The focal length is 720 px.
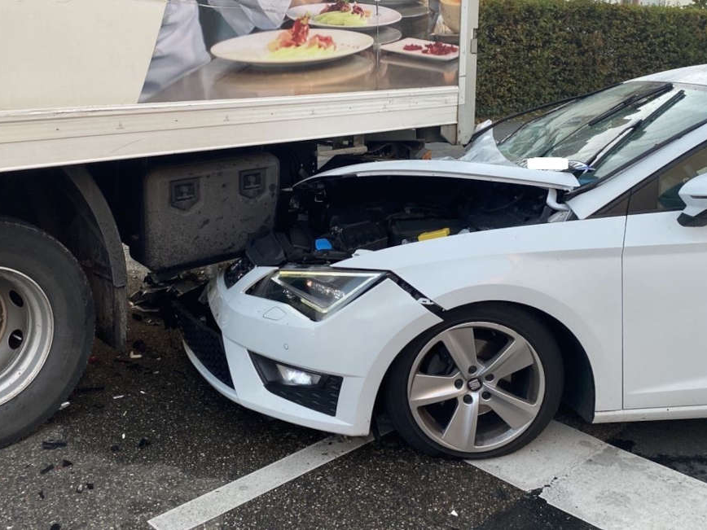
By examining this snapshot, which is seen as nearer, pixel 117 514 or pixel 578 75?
pixel 117 514

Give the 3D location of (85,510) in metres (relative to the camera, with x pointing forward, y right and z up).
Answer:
(2.94, -1.09, -1.00)

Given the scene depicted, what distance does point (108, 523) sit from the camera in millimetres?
2865

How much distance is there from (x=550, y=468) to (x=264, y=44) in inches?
100

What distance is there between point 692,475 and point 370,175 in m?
2.07

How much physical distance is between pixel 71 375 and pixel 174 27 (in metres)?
1.78

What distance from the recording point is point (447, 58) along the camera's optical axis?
193 inches

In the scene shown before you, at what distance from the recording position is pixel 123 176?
12.7ft

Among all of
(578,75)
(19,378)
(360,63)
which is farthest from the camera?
(578,75)

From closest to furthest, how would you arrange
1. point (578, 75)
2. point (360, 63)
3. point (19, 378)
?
point (19, 378) < point (360, 63) < point (578, 75)

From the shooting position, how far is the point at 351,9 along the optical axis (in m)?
4.20

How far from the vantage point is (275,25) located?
3847mm

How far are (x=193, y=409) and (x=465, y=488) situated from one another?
1499 millimetres

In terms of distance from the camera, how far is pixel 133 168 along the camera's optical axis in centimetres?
385

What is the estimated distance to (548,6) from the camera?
47.8ft

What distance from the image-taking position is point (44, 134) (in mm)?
3122

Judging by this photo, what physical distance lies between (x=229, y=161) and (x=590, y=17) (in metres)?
13.6

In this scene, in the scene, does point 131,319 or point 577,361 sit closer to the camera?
point 577,361

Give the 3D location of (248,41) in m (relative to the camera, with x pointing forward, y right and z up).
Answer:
(3.75, -0.55, 1.16)

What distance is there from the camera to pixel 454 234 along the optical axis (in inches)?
135

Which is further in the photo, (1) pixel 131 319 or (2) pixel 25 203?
(1) pixel 131 319

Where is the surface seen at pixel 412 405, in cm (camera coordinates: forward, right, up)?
(317, 26, -62)

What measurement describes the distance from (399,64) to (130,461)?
2.83m
